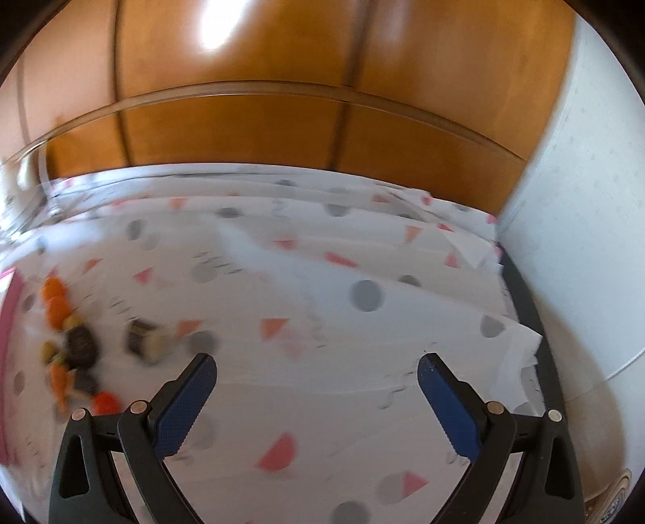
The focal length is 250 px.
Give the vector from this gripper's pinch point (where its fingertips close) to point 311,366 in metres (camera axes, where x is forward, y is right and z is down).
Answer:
(0.078, -0.005, 0.038)

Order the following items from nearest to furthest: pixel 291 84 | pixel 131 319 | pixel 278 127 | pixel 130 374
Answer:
pixel 130 374
pixel 131 319
pixel 291 84
pixel 278 127

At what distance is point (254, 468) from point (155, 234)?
28.9cm

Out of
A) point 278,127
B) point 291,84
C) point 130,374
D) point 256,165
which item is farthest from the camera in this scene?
point 256,165

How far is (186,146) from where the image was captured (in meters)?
0.33

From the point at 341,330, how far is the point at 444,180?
34.1 cm

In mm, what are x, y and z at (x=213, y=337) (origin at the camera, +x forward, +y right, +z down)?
(211, -95, 52)

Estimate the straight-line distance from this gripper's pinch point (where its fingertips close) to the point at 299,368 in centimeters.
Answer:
8.6

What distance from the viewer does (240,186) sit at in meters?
0.33

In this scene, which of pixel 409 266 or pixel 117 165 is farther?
pixel 117 165

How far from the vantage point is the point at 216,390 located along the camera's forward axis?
7.13 inches

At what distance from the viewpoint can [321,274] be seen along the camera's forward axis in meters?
0.24

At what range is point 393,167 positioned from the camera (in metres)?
0.37

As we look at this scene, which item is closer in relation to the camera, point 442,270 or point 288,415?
point 288,415

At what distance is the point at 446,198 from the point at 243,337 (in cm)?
41.9

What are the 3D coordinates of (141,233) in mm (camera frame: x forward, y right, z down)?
(267, -233, -64)

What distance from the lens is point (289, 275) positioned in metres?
0.25

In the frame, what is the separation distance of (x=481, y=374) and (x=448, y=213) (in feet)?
0.77

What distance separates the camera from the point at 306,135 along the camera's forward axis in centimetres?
33.2

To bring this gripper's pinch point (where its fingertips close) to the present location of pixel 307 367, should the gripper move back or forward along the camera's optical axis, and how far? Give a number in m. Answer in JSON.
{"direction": "forward", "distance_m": 0.077}

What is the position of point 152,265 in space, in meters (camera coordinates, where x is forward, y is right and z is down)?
(0.247, -0.193, -0.018)

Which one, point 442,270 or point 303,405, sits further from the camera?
point 442,270

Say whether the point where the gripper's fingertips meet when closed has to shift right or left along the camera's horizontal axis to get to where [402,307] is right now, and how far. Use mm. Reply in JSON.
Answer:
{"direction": "right", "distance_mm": 80}

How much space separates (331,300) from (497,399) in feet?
0.70

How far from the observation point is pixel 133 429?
1.94 inches

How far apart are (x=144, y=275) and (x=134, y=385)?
5.09 inches

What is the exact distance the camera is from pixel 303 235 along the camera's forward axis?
29.1 centimetres
